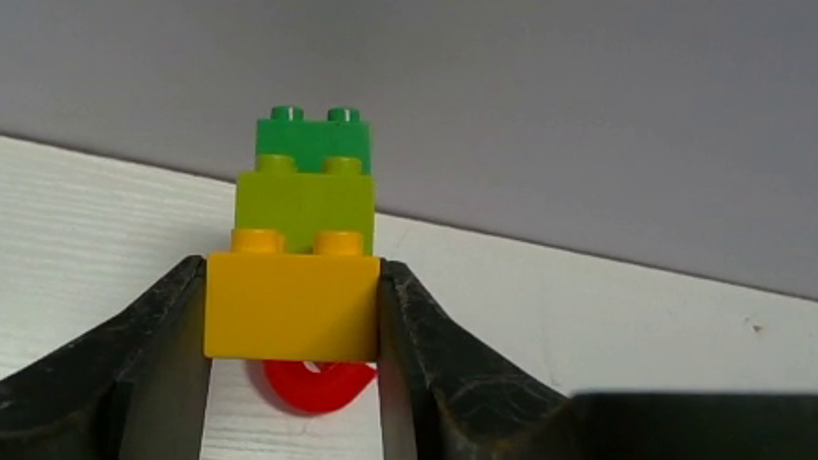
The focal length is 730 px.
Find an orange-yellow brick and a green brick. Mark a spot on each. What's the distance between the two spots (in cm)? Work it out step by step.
Orange-yellow brick: pixel (304, 308), depth ≈ 13.5 cm
Green brick: pixel (284, 198), depth ≈ 14.9 cm
Offset across the image ≈ 2.1 cm
Depth offset = 14.9 − 13.5 = 1.4 cm
Total distance = √(offset across the image² + depth offset²) = √(2.1² + 1.4²) = 2.5 cm
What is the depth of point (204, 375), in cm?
13.1
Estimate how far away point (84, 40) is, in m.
0.242
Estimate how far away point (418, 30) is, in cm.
22.7
